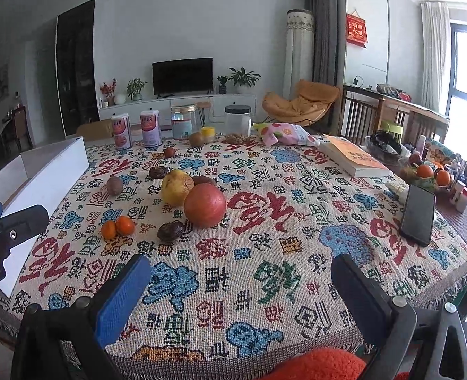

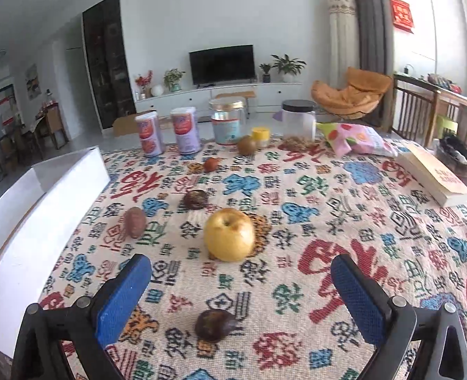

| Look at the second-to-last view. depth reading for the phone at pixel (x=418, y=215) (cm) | 31.0 |
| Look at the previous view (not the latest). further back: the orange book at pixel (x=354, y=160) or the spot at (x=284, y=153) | spot at (x=284, y=153) |
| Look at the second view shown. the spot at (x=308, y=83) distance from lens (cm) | 249.9 |
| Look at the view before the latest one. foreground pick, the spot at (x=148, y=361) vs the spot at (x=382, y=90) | spot at (x=148, y=361) |
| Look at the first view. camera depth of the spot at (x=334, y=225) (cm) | 34.1 |
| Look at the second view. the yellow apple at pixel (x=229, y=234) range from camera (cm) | 23.7 |
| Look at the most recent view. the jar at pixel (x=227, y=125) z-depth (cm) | 50.0 |
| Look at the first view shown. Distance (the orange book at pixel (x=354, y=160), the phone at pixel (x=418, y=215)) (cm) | 23.8 |
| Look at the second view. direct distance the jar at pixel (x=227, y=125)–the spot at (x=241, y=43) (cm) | 254.7 |
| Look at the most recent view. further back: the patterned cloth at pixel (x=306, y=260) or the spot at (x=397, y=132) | spot at (x=397, y=132) |
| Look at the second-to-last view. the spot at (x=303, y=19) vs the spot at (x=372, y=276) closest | spot at (x=372, y=276) |
